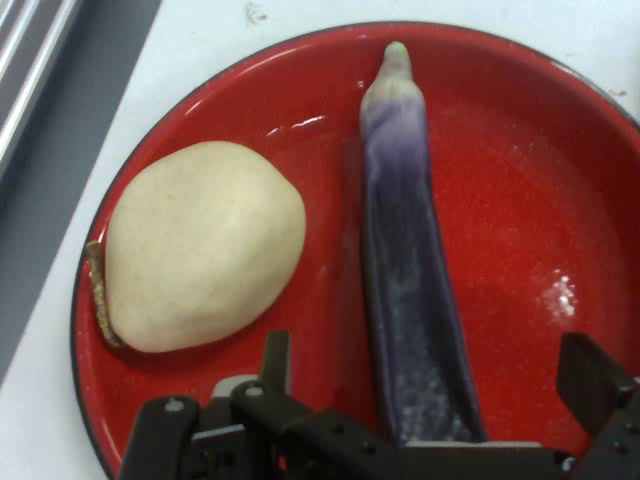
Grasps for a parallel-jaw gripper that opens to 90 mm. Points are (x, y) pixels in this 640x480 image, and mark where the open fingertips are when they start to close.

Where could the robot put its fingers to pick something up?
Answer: [[110, 185], [283, 279]]

